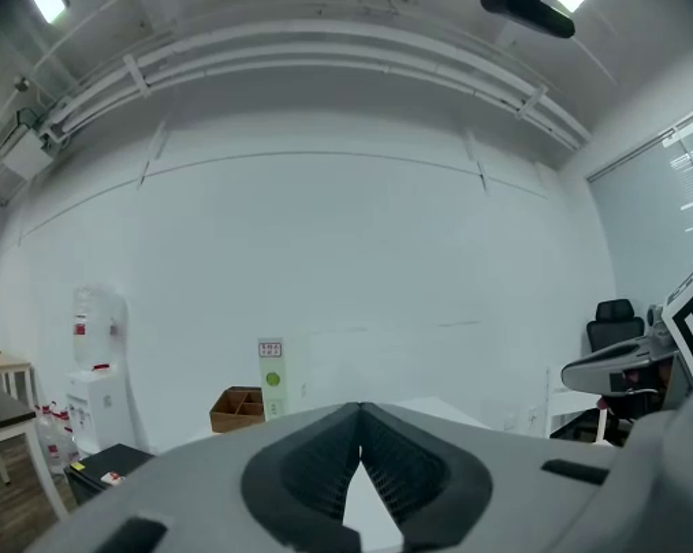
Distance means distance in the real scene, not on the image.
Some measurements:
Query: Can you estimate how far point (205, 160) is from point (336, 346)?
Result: 57.8 in.
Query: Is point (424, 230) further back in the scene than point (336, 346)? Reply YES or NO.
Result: YES.
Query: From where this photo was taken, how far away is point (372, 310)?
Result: 40.8 in.
